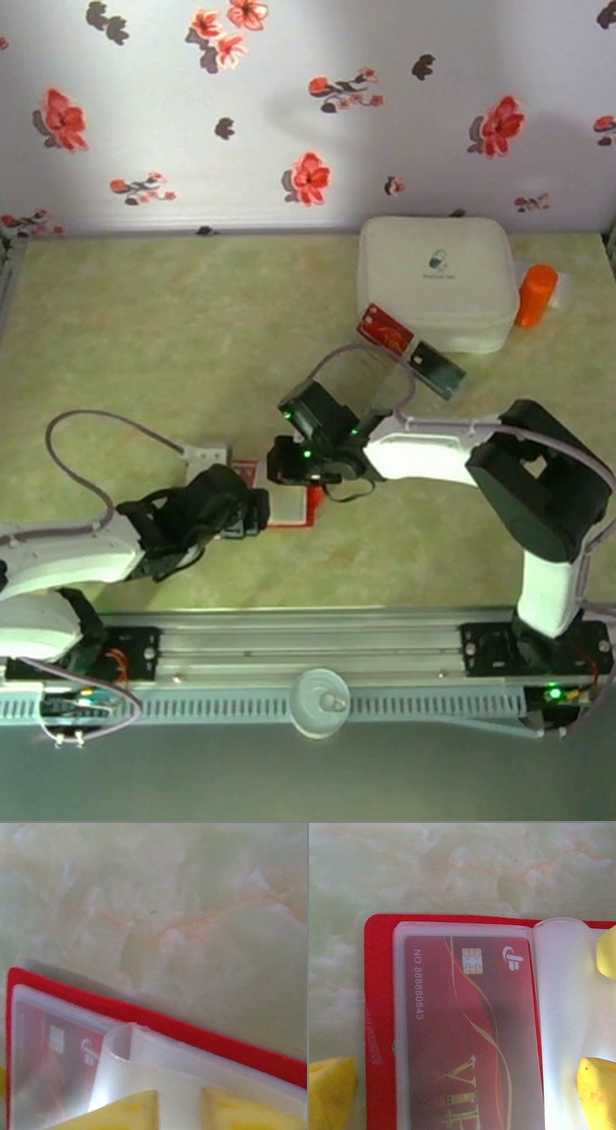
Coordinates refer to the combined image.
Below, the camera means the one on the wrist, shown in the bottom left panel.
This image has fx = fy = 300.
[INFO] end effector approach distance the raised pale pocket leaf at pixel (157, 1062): 14 millimeters.
